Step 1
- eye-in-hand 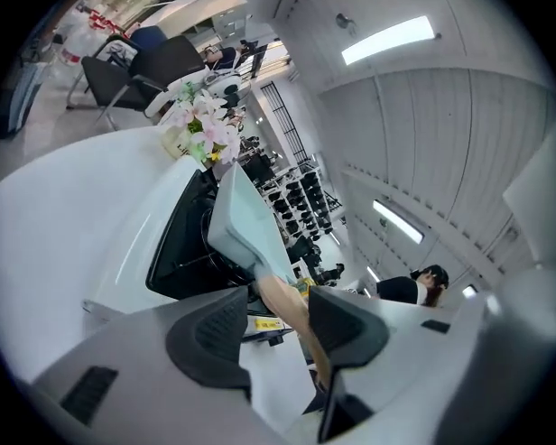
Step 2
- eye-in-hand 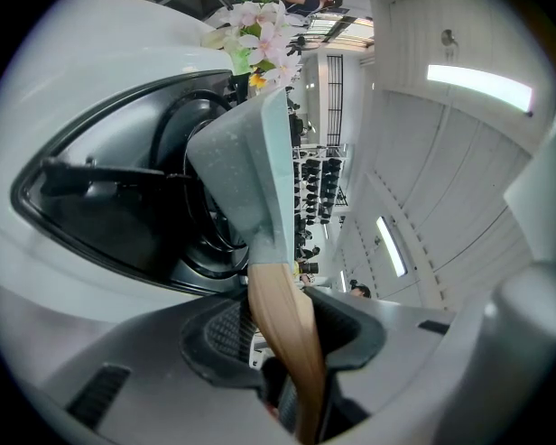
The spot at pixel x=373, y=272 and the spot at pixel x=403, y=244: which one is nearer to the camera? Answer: spot at pixel x=403, y=244
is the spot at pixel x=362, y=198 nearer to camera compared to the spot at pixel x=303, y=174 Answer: No
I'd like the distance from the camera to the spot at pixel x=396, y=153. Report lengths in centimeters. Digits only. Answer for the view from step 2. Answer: 190.8
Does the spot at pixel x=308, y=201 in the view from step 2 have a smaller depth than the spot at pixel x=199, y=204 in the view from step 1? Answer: No
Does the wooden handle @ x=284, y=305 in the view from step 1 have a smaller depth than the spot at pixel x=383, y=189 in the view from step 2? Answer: Yes
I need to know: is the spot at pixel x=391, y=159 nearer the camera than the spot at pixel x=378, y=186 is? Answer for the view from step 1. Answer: Yes
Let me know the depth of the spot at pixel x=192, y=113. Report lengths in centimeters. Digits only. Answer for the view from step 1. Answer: 22.0
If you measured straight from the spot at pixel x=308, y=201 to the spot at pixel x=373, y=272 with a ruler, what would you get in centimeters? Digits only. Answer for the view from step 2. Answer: 250.1
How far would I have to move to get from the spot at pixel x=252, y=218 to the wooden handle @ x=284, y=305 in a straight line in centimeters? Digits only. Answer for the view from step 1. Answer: 20.7
